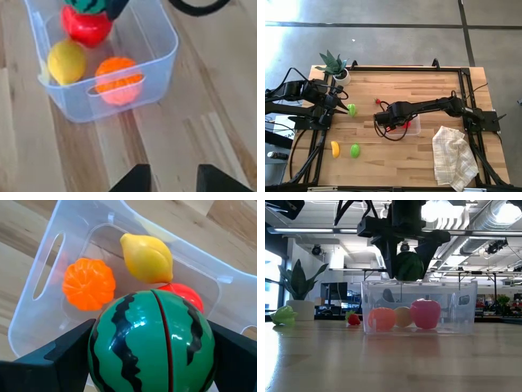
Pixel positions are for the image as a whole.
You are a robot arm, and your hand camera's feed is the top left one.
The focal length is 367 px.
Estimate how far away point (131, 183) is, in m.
0.09
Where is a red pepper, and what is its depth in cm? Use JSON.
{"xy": [86, 25], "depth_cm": 40.6}
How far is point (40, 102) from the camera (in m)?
0.42
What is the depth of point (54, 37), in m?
0.46
